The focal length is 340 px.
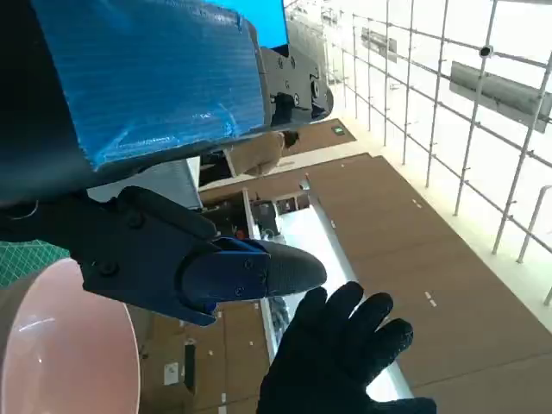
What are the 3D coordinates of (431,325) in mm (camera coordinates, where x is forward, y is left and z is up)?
(2030, -947, -704)

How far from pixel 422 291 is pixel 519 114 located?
1419mm

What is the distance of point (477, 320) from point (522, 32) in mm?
1960

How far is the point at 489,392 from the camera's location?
1.69 meters

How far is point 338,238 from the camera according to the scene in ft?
9.15

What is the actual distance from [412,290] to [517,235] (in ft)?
3.65

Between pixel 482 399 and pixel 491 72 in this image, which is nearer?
pixel 482 399

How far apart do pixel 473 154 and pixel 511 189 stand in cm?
48.7

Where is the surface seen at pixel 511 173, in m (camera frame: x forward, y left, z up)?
(2.586, -1.830, 0.273)

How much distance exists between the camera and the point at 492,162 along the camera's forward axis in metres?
2.74

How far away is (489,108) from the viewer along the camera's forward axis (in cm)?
257.5

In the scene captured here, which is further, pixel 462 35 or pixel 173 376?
pixel 462 35

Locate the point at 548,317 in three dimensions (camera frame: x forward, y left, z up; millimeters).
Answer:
(2123, -1731, -689)

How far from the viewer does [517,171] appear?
250.0cm

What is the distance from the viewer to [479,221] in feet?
9.44

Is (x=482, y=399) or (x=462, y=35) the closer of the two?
(x=482, y=399)

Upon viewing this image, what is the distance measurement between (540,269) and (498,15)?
1.87m

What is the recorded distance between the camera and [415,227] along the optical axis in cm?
274.1

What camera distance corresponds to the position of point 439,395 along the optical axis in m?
1.72

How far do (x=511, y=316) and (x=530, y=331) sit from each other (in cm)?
11.4

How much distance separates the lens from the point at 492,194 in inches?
110.02
